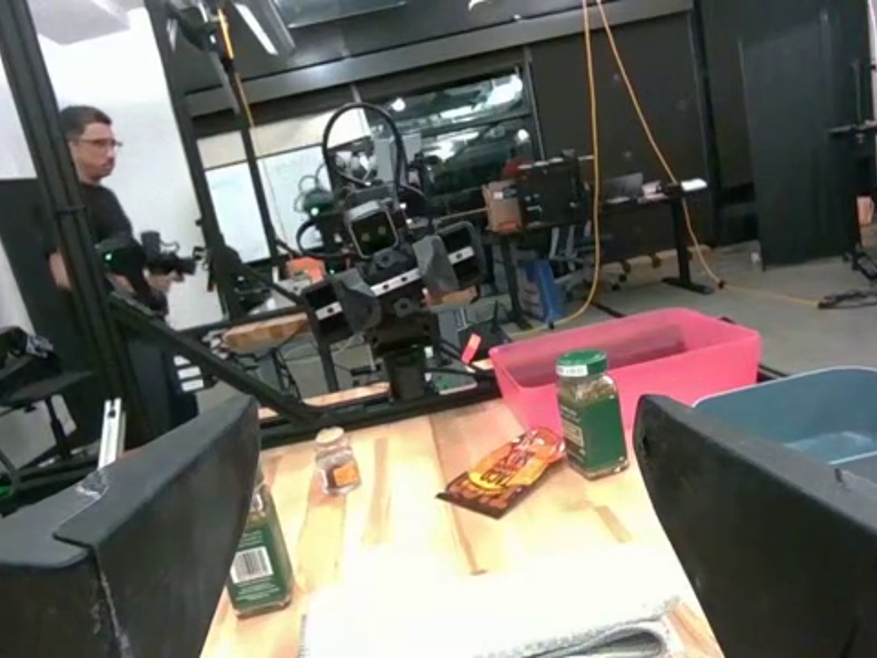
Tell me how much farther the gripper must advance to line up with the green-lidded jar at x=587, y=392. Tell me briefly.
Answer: Estimated 14.1 in.
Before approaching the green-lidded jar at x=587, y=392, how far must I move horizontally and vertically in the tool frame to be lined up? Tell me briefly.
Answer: Move 5.7 in right and 6.8 in down.
